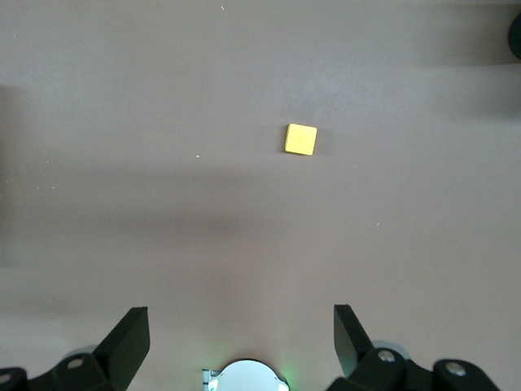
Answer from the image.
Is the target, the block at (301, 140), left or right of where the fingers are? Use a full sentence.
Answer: With respect to the fingers, the block at (301, 140) is located on the right.
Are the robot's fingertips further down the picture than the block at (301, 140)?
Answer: Yes.
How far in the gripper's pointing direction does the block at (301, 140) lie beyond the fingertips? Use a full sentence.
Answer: In the pointing direction, the distance still to close between the jaws and the block at (301, 140) is 16.4 inches.
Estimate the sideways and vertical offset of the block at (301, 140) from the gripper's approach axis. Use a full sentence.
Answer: The alignment correction needed for the block at (301, 140) in the gripper's own frame is 3.3 inches right and 4.5 inches up.
